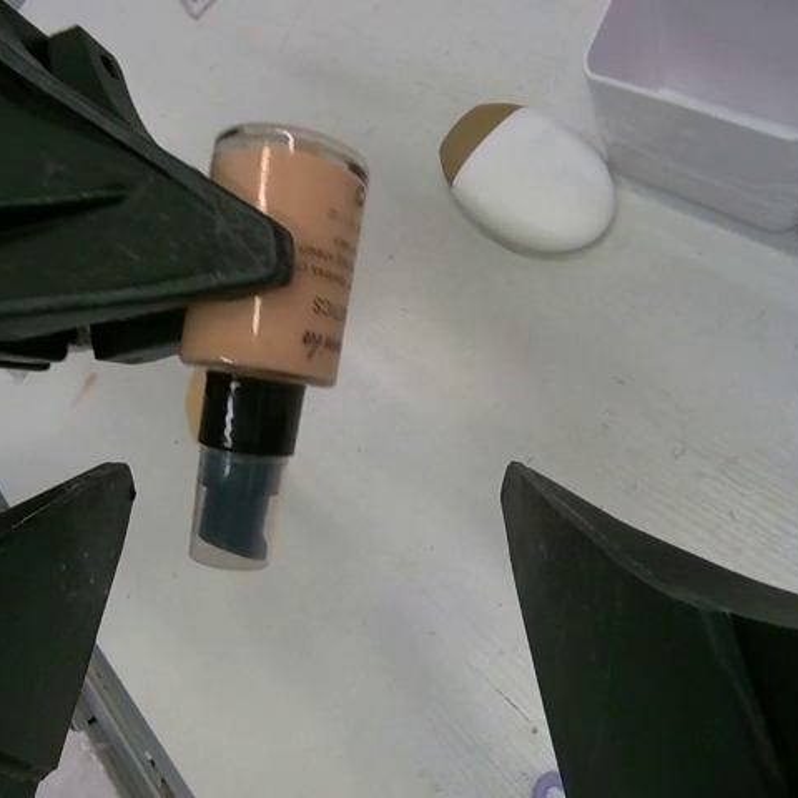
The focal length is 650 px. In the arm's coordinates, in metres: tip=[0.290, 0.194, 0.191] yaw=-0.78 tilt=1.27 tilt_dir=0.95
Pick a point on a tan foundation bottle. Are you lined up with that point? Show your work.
Tan foundation bottle: at (270, 344)
Spot straight below the gripper: (505, 560)
Gap right in the image ≈ 0.003 m
Gap up in the image ≈ 0.023 m
Image right, in the arm's axes = (cos(yaw), sin(yaw)) = (cos(-0.78), sin(-0.78)) = (0.711, -0.703)
Image up, in the arm's axes = (-sin(yaw), cos(yaw)) = (0.703, 0.711)
Move = gap right × image right + gap up × image up = 0.003 × (0.711, -0.703) + 0.023 × (0.703, 0.711) = (0.018, 0.014) m
Goal = tip + move = (0.290, 0.194) + (0.018, 0.014) = (0.308, 0.208) m
Length of the move = √(0.018² + 0.014²) = 0.023 m
Lined up (within 0.02 m)? 0.023 ≥ 0.02, so no
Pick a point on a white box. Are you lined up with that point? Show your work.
White box: at (717, 92)
Spot straight below the gripper: (505, 560)
Gap right in the image ≈ 0.118 m
Gap up in the image ≈ 0.201 m
Image right, in the arm's axes = (cos(yaw), sin(yaw)) = (cos(-0.78), sin(-0.78)) = (0.711, -0.703)
Image up, in the arm's axes = (-sin(yaw), cos(yaw)) = (0.703, 0.711)
Move = gap right × image right + gap up × image up = 0.118 × (0.711, -0.703) + 0.201 × (0.703, 0.711) = (0.225, 0.060) m
Goal = tip + move = (0.290, 0.194) + (0.225, 0.060) = (0.515, 0.254) m
Length of the move = √(0.225² + 0.060²) = 0.233 m
Lined up (within 0.02 m)? 0.233 ≥ 0.02, so no
